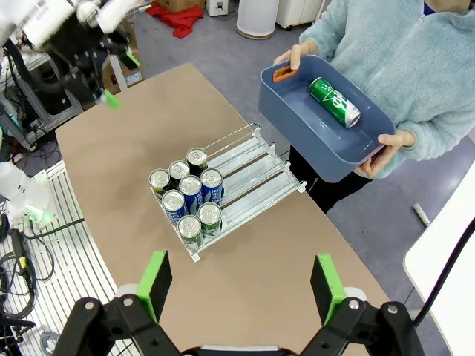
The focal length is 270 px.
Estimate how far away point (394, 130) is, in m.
0.54
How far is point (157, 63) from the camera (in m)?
2.19
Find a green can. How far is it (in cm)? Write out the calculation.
Position in the image: (210, 211)
Edges: (200, 220), (221, 220)
Span in the image = 221 − 200 = 21 px
Real span ≈ 4.7 cm
Depth = focal length × real span ÷ span in the image = 270 × 4.7 ÷ 21 = 60.4 cm
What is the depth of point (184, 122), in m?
0.86
